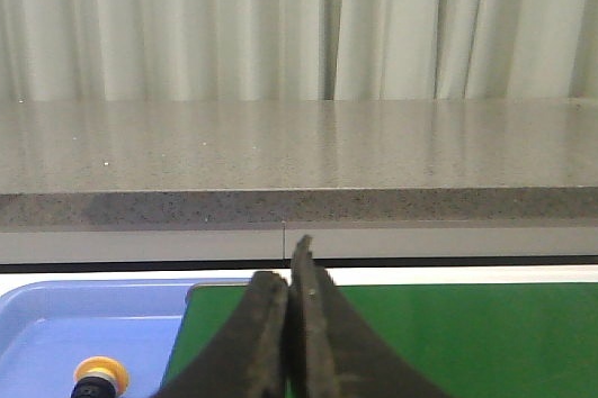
Q1. The green belt @ [469, 342] gets reached by a sideways scan starting at the image centre if the scan goes which way, right or left?
A1. Right.

Q2. If the wrist camera were remounted upside down, on which side of the gripper would the green belt @ [469, 342] show up in its photos, right or left?
A2. Left.

